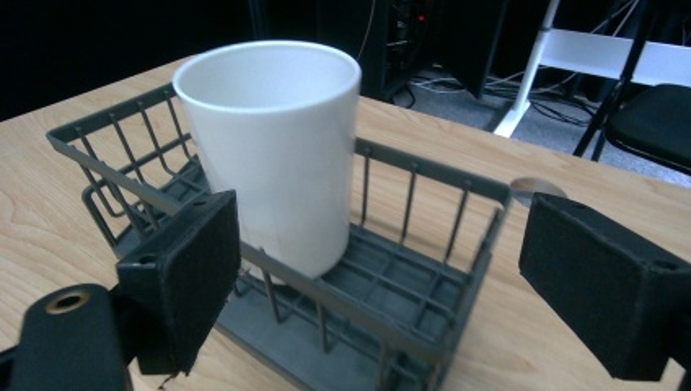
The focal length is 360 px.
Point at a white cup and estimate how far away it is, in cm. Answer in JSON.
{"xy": [269, 92], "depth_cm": 17.8}
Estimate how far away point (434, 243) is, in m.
0.27
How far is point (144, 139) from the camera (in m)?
0.39
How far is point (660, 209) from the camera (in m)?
0.30
